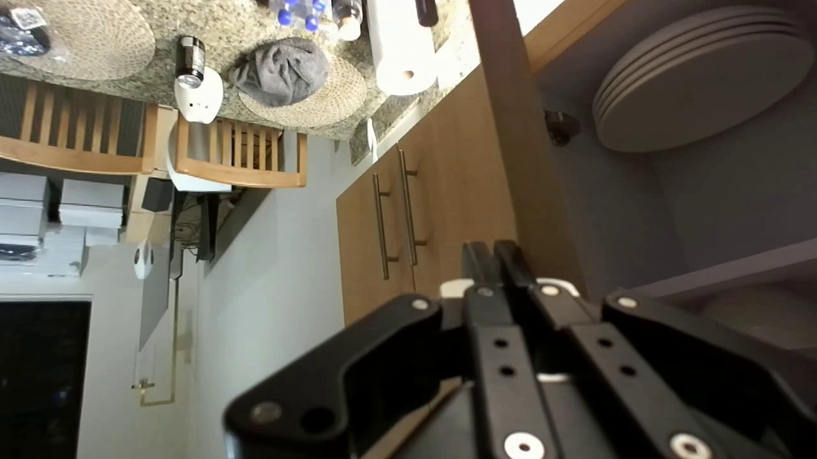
Check whether the gray cloth at pixel (x=284, y=69) measures more than 0.12 m from side to side.
yes
From the gray cloth at pixel (x=284, y=69), how far is the round woven placemat at pixel (x=347, y=92)?
0.24 m
